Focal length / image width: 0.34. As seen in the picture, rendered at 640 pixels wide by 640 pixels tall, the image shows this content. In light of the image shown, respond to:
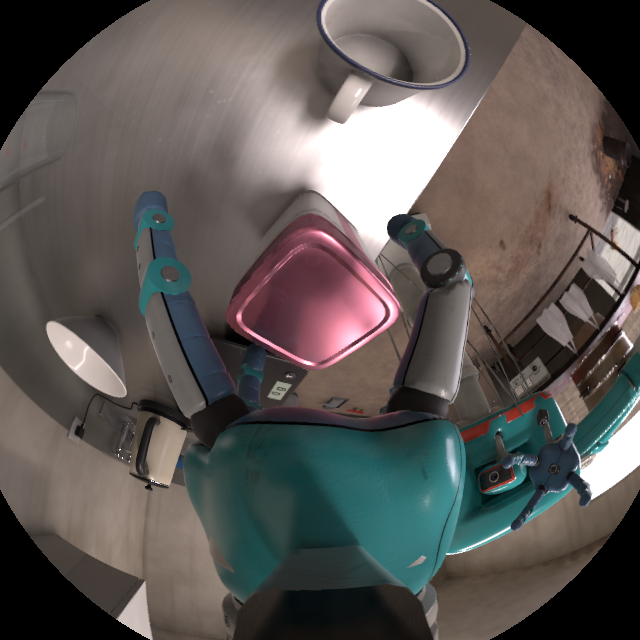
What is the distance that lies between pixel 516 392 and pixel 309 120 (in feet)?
5.980

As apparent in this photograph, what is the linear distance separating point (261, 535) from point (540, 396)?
654mm

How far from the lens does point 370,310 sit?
112mm

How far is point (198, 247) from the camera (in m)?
0.195

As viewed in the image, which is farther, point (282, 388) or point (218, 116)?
point (282, 388)

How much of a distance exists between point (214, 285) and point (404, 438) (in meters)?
0.244

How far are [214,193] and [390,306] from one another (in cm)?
17.9

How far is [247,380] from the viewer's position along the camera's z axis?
0.128 metres

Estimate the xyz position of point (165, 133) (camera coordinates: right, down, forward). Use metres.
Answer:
(-0.140, -0.170, 0.110)

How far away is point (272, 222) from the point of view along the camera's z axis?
18.6 cm

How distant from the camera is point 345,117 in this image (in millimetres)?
85

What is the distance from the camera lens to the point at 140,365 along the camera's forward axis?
33.1 cm

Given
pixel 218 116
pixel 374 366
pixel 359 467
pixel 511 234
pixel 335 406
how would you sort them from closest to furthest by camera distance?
pixel 359 467
pixel 218 116
pixel 511 234
pixel 374 366
pixel 335 406

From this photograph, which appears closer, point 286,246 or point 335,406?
point 286,246

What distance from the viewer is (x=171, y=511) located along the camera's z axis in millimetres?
979

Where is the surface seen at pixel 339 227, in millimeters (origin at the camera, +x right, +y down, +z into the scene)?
(11, -53, 117)

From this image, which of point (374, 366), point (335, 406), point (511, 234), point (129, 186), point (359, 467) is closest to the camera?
point (359, 467)

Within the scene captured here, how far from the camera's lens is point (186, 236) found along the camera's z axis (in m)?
0.185

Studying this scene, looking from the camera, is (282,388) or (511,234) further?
(511,234)

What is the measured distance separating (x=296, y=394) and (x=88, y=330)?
2.104 metres

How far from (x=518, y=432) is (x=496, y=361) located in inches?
98.55

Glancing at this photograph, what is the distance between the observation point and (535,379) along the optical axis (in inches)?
37.03

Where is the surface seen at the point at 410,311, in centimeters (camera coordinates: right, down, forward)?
(34.7, -3.3, 78.8)
